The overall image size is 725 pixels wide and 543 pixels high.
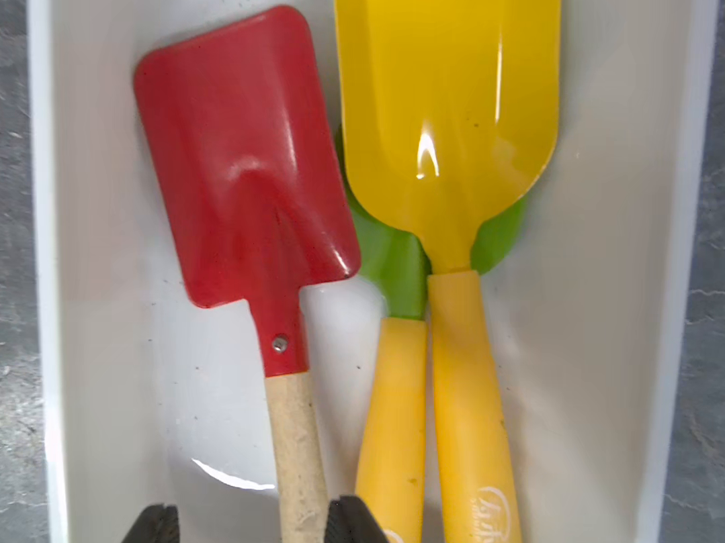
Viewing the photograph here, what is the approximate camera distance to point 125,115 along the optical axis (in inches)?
5.51

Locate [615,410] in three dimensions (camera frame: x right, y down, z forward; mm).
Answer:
(70, 38, 152)

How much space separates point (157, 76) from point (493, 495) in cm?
17.7

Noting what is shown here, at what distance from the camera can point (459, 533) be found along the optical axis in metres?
0.168

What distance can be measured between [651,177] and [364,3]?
9.5 cm

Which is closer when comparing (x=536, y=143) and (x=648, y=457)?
(x=648, y=457)

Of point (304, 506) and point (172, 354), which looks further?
point (172, 354)

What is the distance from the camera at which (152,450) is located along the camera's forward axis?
0.534 ft

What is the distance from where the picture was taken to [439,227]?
6.70 inches

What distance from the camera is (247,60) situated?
0.148 meters

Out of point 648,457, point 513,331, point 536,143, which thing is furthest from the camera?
point 513,331

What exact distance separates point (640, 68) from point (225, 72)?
0.119m

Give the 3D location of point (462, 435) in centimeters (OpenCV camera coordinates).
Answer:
(3.2, 5.3, 16.8)

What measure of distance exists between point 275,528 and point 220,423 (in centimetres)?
4.9

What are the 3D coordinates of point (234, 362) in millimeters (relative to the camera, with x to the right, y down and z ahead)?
(-53, 35, 178)

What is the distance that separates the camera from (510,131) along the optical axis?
0.164 metres

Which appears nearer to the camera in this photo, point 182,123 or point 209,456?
point 182,123

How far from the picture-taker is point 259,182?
0.157 m

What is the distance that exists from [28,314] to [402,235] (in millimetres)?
155

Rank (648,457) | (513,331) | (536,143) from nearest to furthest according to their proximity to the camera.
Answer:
1. (648,457)
2. (536,143)
3. (513,331)

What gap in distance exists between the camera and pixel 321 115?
0.159 m

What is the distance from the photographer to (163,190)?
0.504 ft

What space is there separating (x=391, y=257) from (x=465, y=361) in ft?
0.138
